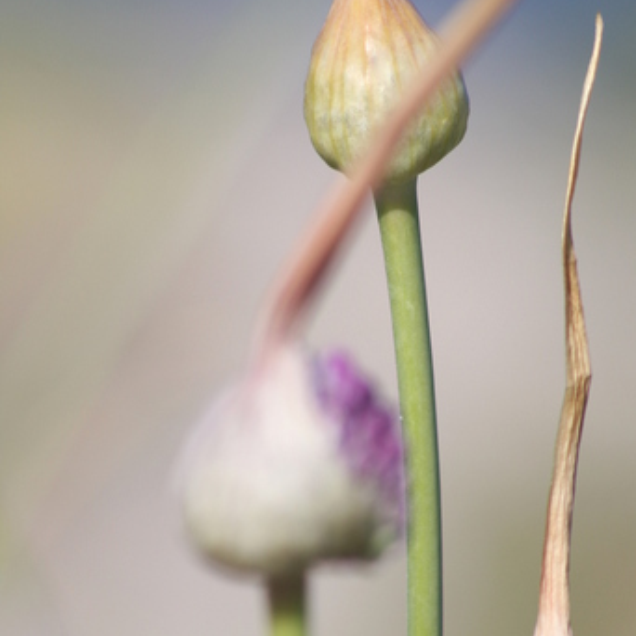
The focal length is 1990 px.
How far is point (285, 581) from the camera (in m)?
0.20
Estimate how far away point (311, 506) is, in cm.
19.9
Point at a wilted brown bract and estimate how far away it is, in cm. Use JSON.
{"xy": [410, 108], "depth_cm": 19.0}
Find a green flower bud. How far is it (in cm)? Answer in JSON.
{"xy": [376, 77], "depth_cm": 27.0}
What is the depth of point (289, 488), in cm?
20.0
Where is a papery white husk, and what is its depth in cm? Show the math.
Pixel: (274, 478)
Endpoints: (237, 385), (309, 562)
Apparent size = sqrt((309 - 237)^2 + (562 - 385)^2) = 191 px
Physical size ≈ 1.9 cm
Depth = focal length * physical size / apparent size = 1990 * 1.9 / 191 = 19.8 cm
